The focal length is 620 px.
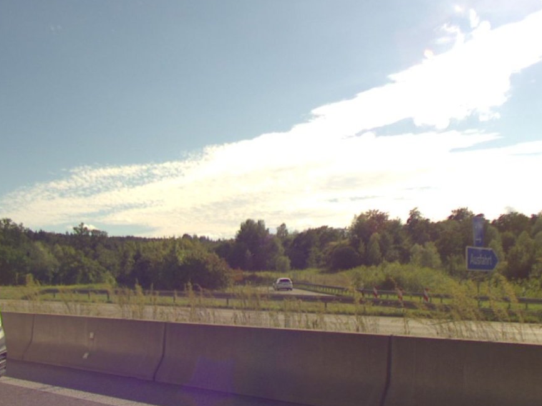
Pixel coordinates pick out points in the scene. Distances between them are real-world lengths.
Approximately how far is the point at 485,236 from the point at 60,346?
2094cm

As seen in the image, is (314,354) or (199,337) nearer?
(314,354)

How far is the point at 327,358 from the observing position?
6.96 meters

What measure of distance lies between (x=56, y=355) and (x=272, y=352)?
451cm

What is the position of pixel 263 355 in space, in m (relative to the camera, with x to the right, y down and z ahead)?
(-0.09, 1.84, 7.57)

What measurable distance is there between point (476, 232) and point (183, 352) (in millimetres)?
20368

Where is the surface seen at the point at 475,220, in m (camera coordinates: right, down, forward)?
(8.35, 0.72, 26.30)

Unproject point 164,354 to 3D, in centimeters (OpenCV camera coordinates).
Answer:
(-151, 209, 861)

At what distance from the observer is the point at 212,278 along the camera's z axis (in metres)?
52.4

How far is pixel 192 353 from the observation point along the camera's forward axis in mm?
8316

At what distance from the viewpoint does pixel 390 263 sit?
66.0m

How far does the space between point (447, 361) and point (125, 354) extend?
4.90m

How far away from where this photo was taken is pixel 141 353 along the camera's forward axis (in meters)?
8.91

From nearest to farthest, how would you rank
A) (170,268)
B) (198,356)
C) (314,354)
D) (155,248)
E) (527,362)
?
1. (527,362)
2. (314,354)
3. (198,356)
4. (170,268)
5. (155,248)

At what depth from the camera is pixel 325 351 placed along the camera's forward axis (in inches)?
278

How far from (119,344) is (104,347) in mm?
374

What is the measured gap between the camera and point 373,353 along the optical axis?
6705 mm

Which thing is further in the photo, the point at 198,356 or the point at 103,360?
the point at 103,360

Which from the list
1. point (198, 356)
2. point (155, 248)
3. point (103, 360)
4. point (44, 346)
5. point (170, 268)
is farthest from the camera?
point (155, 248)

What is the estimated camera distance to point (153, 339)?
8789mm

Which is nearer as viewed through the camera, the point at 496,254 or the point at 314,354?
the point at 314,354

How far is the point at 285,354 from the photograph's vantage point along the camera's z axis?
740 cm

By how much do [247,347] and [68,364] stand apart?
3.66 meters
